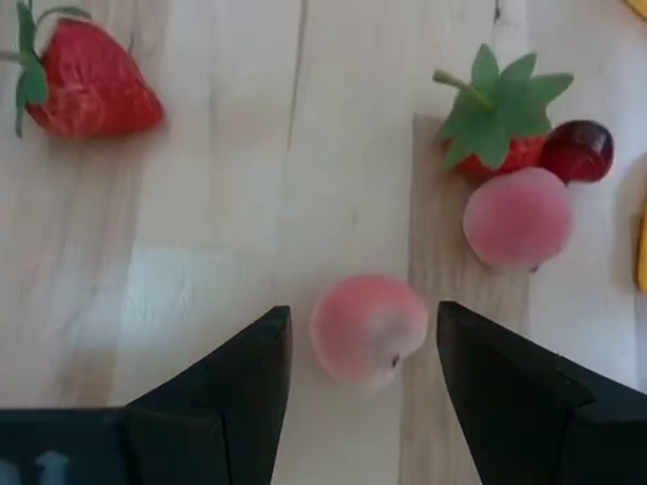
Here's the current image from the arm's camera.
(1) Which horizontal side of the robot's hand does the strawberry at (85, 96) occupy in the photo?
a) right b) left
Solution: b)
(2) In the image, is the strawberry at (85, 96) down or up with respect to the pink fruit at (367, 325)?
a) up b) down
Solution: a)
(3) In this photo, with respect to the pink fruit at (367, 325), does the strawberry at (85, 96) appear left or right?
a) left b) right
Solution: a)
